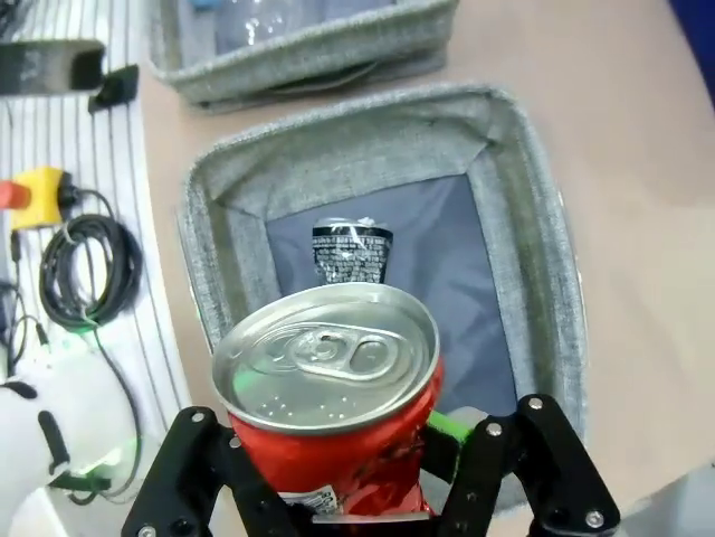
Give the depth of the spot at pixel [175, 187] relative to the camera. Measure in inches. 12.2 in
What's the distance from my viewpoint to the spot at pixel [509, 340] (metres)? 0.298 m
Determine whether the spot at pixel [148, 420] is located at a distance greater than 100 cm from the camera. no
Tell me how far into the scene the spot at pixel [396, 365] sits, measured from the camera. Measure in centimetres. 11.1 cm
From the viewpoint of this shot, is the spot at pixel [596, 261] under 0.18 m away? no
